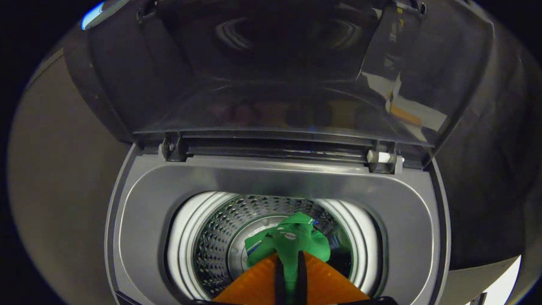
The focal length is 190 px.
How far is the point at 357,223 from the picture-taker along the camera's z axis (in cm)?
20.3

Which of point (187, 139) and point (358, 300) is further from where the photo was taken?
point (187, 139)

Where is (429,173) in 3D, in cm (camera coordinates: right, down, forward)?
(18.8, 2.3, 16.9)

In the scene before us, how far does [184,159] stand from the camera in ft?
0.612

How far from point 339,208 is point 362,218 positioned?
0.036 metres

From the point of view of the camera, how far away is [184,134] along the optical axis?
18.4cm

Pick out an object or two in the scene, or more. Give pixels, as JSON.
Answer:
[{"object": "top-loading washing machine", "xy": [145, 233]}, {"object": "green garment", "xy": [290, 239]}]

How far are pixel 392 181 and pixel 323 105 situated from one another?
0.110 metres

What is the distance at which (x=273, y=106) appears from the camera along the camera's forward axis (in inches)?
6.07

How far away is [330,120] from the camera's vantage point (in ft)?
0.517

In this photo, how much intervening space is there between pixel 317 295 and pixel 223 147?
16.7 centimetres

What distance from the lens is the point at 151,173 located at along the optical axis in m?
0.177

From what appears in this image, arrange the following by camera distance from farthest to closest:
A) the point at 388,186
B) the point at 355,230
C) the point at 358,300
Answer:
1. the point at 355,230
2. the point at 388,186
3. the point at 358,300

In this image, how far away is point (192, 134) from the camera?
184 millimetres

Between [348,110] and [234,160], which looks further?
[234,160]

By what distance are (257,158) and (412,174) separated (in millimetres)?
170

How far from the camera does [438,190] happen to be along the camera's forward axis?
14.7 centimetres

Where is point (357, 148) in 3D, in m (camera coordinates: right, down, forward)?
(0.084, -0.006, 0.175)
